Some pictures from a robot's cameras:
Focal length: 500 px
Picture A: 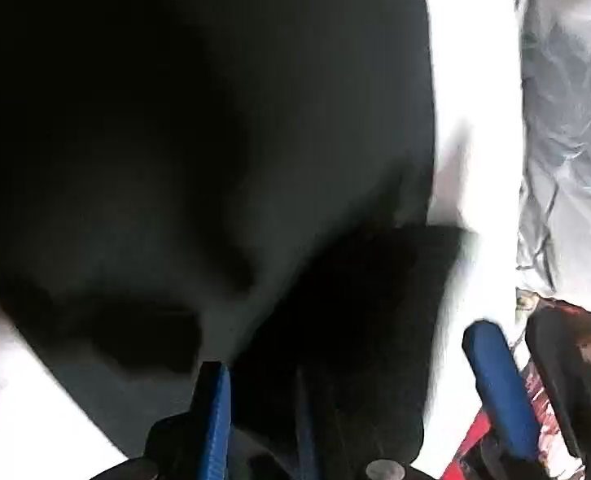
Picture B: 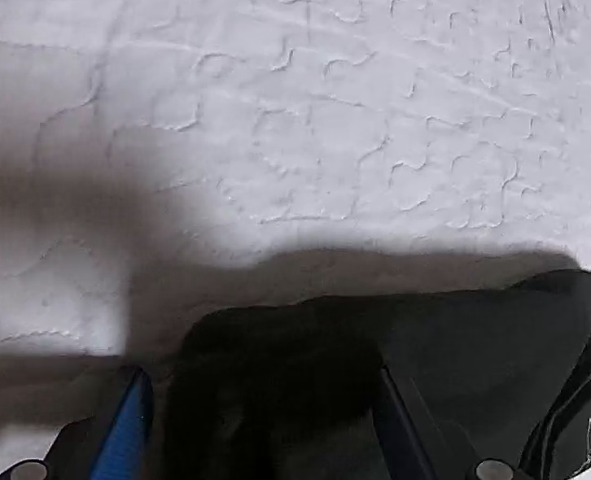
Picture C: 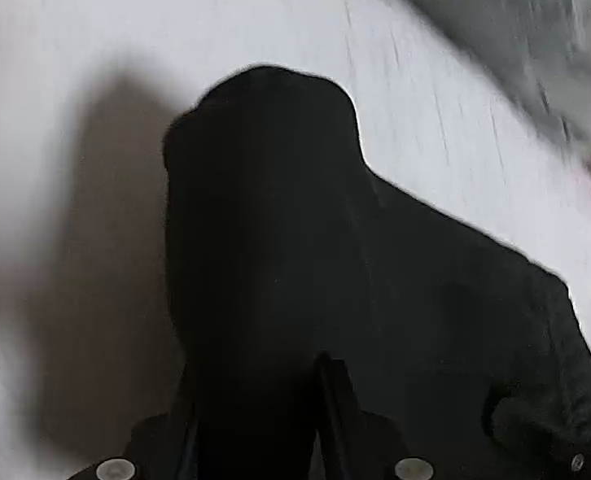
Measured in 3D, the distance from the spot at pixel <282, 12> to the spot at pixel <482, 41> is 241 mm.
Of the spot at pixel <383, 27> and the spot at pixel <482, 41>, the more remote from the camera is the spot at pixel <482, 41>.
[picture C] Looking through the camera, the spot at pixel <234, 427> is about 105 mm away.
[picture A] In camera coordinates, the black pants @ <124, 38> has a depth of 95 mm.
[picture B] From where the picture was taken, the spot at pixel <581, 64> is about 300 mm away.
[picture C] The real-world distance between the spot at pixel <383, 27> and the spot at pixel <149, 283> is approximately 296 mm.
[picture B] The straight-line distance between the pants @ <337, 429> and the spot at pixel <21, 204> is 88 mm.
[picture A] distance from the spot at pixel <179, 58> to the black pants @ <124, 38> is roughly 16 mm
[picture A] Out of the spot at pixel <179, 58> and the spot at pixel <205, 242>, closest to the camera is the spot at pixel <179, 58>.
